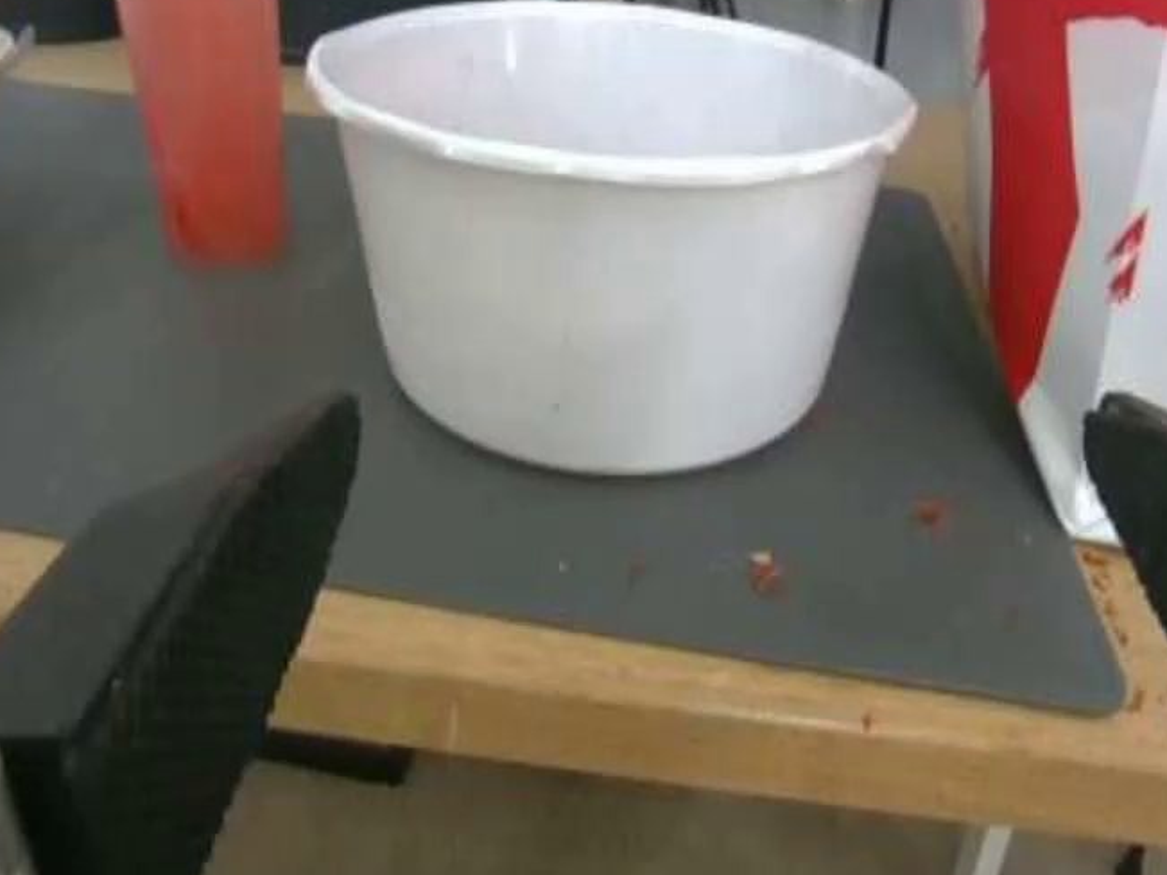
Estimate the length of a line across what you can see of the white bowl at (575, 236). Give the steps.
Real span ≈ 17.4 cm
Edges: (362, 226), (857, 250)
Span in the image = sqrt((857 - 362)^2 + (250 - 226)^2) = 496 px
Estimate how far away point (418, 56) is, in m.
0.401
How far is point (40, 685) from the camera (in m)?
0.069
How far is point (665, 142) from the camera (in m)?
0.450
